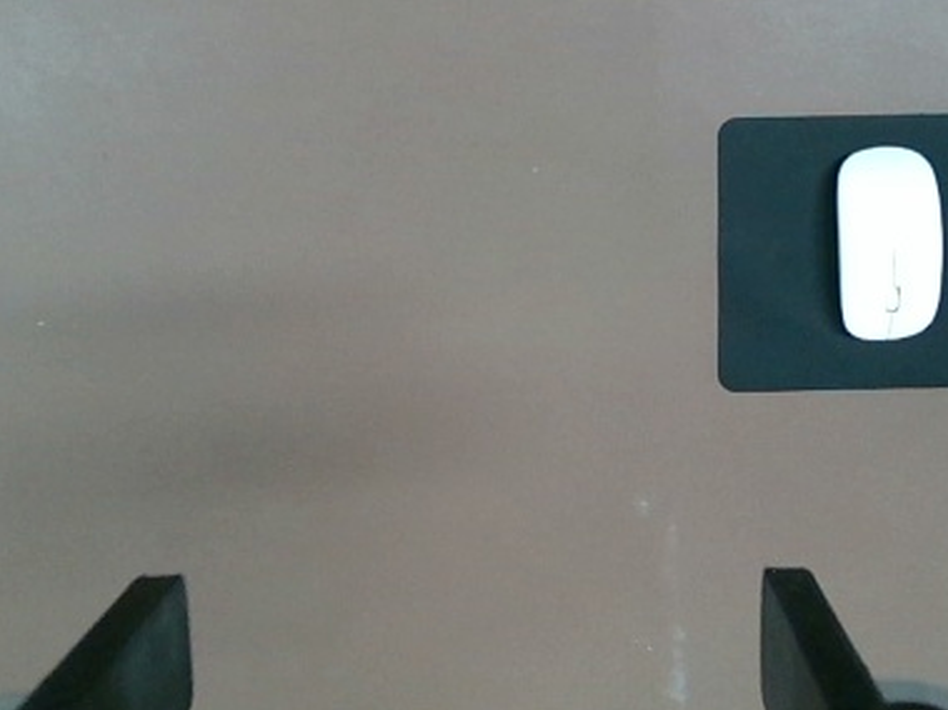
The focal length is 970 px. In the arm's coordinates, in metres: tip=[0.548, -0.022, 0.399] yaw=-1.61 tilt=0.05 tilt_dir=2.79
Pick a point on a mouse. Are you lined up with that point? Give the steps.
Mouse: pixel (891, 211)
Where the gripper would land: (533, 239)
Gap right in the picture ≈ 0.204 m
Gap up in the picture ≈ 0.014 m
Picture right, in the arm's axes = (cos(yaw), sin(yaw)) = (cos(-1.61), sin(-1.61)) = (-0.039, -0.999)
Picture up, in the arm's axes = (-sin(yaw), cos(yaw)) = (0.999, -0.039)
Move = gap right · picture right + gap up · picture up = 0.204 · (-0.039, -0.999) + 0.014 · (0.999, -0.039) = (0.006, -0.204) m
New position = tip + move = (0.548, -0.022) + (0.006, -0.204) = (0.554, -0.226) m
Length of the move = √(0.006² + (-0.204)²) = 0.204 m
Lined up (within 0.02 m)? 0.204 ≥ 0.02, so no
